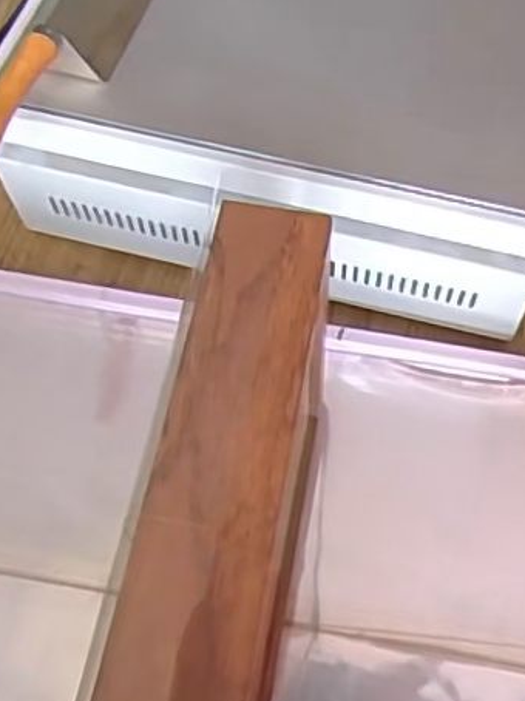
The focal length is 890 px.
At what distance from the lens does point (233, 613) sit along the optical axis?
0.286 metres

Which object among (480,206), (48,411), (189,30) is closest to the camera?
(480,206)

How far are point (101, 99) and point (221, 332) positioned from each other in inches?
8.33

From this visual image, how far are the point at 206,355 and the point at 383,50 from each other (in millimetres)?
247

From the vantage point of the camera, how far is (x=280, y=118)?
0.474 m

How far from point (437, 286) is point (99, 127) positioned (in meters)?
0.206

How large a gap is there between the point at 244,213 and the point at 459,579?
278 mm

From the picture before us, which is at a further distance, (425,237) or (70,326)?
(70,326)

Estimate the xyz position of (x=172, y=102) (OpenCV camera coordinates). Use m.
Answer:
(-0.049, -0.134, 0.472)

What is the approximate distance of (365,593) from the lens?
0.522 m

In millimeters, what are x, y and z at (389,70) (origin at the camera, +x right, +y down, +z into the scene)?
(70, -155, 474)

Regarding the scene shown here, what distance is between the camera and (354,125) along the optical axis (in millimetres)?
471

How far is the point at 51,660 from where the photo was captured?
47.8 centimetres

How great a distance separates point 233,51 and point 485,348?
8.93 inches

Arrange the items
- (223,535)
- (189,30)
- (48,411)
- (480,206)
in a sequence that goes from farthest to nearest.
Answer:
1. (48,411)
2. (189,30)
3. (480,206)
4. (223,535)

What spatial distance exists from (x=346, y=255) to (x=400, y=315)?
6.6 centimetres

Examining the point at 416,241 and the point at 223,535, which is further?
the point at 416,241

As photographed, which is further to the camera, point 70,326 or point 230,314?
point 70,326

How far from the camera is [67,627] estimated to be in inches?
18.95

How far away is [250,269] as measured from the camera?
334mm

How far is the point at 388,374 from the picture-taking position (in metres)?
0.520

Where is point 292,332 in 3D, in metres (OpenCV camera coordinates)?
(0.011, -0.007, 0.325)

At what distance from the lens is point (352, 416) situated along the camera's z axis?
529 mm
